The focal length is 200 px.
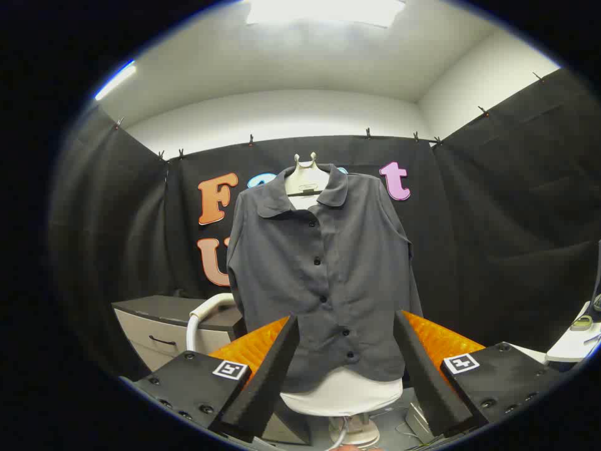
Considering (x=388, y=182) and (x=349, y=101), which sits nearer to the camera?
(x=388, y=182)

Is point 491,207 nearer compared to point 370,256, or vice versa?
point 370,256

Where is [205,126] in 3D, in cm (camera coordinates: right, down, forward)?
(-88.0, -95.7, 138.6)

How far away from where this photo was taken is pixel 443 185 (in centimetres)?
100.7

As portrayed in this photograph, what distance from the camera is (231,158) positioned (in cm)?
127.3

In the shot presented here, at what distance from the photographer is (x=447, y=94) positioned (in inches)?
39.00

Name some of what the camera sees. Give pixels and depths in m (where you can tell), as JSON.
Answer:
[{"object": "white steamer hose", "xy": [198, 316], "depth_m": 0.438}, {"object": "white desk", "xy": [576, 341]}, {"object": "grey drawer cabinet", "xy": [163, 326]}, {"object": "grey shirt", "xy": [323, 275], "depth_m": 0.427}]

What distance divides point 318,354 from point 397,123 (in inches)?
72.14

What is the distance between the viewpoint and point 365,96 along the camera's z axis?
1449 millimetres

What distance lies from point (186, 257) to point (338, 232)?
3.870 feet

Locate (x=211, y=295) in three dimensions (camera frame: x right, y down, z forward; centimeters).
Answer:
(-62.3, 51.9, 117.5)

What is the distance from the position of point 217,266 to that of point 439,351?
1.264 m

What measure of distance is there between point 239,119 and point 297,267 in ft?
5.022

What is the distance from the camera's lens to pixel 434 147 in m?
1.078

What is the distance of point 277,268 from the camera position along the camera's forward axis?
44.9 cm

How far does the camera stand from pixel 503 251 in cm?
59.0

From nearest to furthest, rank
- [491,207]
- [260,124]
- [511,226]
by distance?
1. [511,226]
2. [491,207]
3. [260,124]

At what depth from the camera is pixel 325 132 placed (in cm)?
131.0
